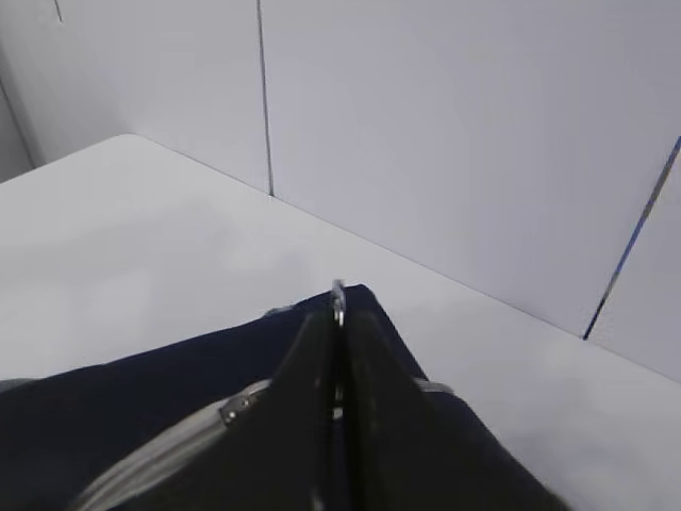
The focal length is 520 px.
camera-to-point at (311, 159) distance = 606 mm
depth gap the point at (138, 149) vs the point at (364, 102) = 291 mm
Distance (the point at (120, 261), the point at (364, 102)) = 329 mm
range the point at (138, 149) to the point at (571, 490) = 716 mm
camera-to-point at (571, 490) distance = 392 mm
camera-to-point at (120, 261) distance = 600 mm
